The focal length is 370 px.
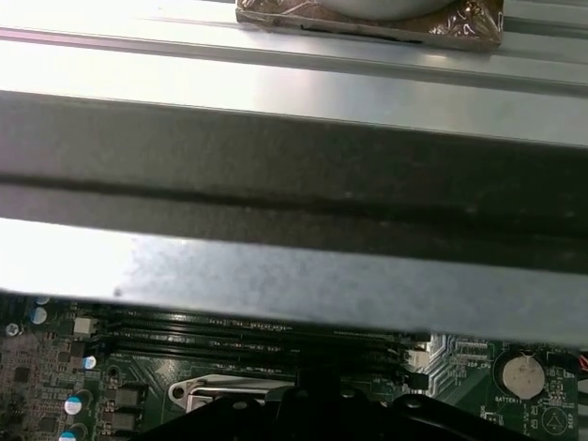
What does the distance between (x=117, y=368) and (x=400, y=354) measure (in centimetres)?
13.3

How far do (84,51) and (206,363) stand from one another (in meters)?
0.198

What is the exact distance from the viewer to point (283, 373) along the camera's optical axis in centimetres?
17.4

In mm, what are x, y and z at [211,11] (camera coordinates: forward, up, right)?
(230, 129, -51)

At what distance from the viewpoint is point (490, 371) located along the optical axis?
6.96 inches

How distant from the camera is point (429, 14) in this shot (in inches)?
8.72

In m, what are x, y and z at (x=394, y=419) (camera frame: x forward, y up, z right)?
(0.096, -0.052, 0.026)

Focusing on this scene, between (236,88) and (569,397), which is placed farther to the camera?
(236,88)

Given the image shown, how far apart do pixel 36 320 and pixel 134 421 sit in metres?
0.065

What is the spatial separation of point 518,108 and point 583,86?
0.045 m

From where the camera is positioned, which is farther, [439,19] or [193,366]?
[439,19]

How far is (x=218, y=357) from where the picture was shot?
0.174 meters

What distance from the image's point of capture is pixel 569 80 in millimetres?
229

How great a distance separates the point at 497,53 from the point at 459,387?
0.196 meters

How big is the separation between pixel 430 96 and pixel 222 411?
0.205m

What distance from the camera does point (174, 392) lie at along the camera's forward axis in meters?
0.172

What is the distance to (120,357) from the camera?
0.174 metres

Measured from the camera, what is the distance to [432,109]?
0.223 m

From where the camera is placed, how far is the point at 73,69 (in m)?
0.222

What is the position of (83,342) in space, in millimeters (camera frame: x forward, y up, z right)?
(158, -53, -91)

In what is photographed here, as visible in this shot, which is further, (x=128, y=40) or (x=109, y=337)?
(x=128, y=40)
